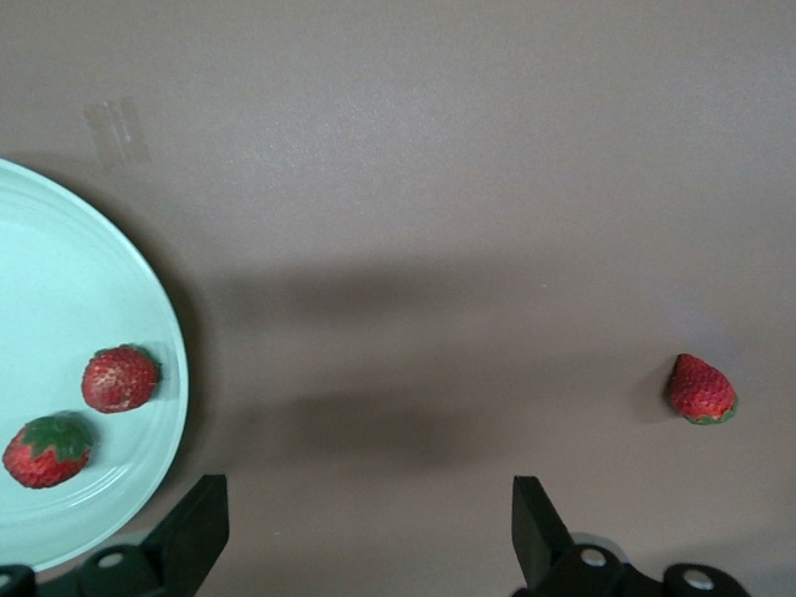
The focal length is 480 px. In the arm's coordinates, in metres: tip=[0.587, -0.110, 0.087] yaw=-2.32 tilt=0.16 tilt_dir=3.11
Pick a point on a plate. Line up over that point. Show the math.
Plate: at (81, 292)
Going straight down, the gripper lands at: (363, 385)
Error right in the picture ≈ -0.132 m
Error up in the picture ≈ 0.056 m
Picture right, in the arm's axes = (cos(yaw), sin(yaw)) = (cos(-2.32), sin(-2.32)) = (-0.681, -0.732)
Picture up, in the arm's axes = (-sin(yaw), cos(yaw)) = (0.732, -0.681)
Move = error right × picture right + error up × picture up = -0.132 × (-0.681, -0.732) + 0.056 × (0.732, -0.681) = (0.131, 0.058) m
Target = tip + move = (0.587, -0.110) + (0.131, 0.058) = (0.718, -0.052) m
Distance to move = √(0.131² + 0.058²) = 0.143 m
Already lined up (within 0.02 m)? 0.143 ≥ 0.02, so no
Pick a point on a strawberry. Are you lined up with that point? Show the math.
Strawberry: at (47, 453)
Going straight down, the gripper lands at: (363, 385)
Error right in the picture ≈ -0.144 m
Error up in the picture ≈ -0.012 m
Picture right, in the arm's axes = (cos(yaw), sin(yaw)) = (cos(-2.32), sin(-2.32)) = (-0.681, -0.732)
Picture up, in the arm's axes = (-sin(yaw), cos(yaw)) = (0.732, -0.681)
Move = error right × picture right + error up × picture up = -0.144 × (-0.681, -0.732) + (-0.012) × (0.732, -0.681) = (0.089, 0.114) m
Target = tip + move = (0.587, -0.110) + (0.089, 0.114) = (0.676, 0.004) m
Distance to move = √(0.089² + 0.114²) = 0.145 m
Lined up (within 0.02 m)? 0.145 ≥ 0.02, so no
